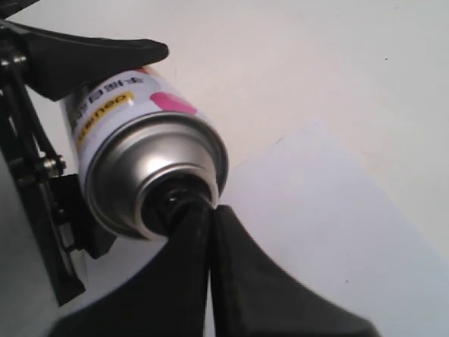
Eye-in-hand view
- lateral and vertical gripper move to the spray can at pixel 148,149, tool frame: left by 2 cm; up by 2 cm
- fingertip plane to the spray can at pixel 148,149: 3 cm
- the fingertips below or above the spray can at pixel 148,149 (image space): below
